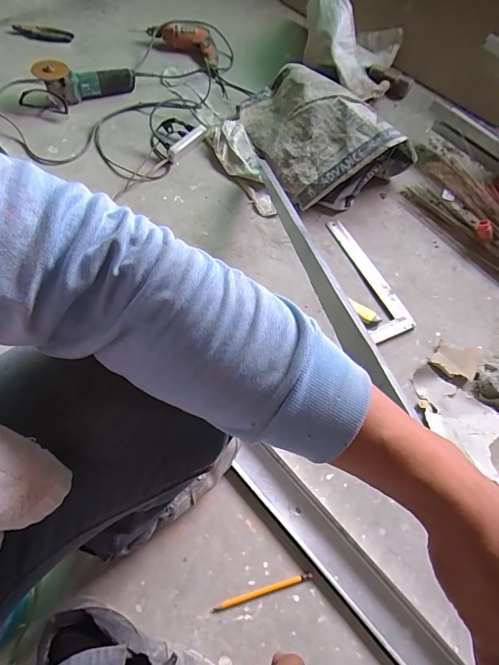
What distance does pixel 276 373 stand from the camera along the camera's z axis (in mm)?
208

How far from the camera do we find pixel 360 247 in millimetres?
945

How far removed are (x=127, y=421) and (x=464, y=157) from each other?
4.227 ft

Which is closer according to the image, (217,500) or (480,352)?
(217,500)

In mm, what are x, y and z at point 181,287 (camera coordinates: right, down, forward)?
(-36, -24, 201)

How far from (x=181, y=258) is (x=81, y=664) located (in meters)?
0.518

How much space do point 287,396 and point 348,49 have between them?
147.0 centimetres

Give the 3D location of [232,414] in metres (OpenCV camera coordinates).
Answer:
(-0.009, 0.047, 0.213)

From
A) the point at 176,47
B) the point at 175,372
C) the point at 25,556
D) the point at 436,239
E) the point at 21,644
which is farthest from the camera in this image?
the point at 176,47

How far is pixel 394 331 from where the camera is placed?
2.762ft

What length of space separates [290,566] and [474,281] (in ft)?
2.527

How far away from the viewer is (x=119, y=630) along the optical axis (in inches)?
19.33

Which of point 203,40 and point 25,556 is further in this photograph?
point 203,40

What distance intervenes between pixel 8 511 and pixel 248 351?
165 mm

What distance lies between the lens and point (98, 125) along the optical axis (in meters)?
1.105

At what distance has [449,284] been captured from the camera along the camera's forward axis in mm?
921

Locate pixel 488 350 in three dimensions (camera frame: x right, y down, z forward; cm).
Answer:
(52.7, 3.9, 83.4)

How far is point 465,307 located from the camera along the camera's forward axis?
891 mm

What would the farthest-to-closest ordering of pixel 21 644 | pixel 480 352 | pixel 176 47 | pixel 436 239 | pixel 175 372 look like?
pixel 176 47 > pixel 436 239 > pixel 480 352 > pixel 21 644 > pixel 175 372

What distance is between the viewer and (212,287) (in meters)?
0.207

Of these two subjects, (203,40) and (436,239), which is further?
(203,40)

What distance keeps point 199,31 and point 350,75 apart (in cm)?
54.0

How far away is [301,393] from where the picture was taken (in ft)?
0.674
